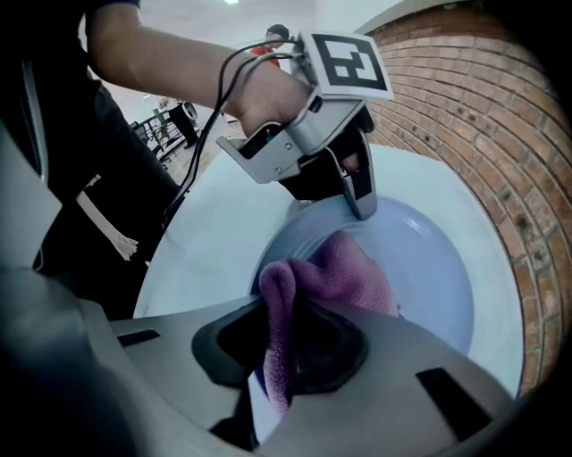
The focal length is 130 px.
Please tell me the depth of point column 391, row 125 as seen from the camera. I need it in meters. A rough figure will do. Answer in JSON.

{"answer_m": 0.58}

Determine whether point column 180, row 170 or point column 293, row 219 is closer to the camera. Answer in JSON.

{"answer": "point column 293, row 219"}

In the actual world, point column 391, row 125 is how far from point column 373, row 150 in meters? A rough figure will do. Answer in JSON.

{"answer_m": 0.65}

